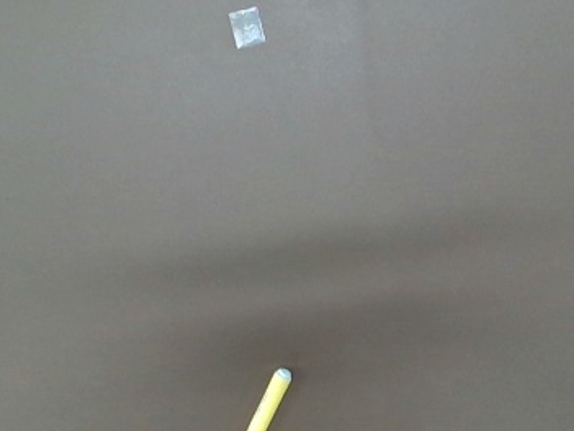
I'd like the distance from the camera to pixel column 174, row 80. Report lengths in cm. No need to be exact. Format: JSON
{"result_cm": 53}

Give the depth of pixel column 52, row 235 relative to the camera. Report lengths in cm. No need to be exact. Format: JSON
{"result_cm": 55}

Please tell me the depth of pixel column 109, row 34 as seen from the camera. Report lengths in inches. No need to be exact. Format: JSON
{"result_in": 21}

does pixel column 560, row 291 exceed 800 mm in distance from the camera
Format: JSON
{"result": false}

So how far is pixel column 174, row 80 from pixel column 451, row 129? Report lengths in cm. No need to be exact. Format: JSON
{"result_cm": 23}

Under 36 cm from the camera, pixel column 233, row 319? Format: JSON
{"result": false}

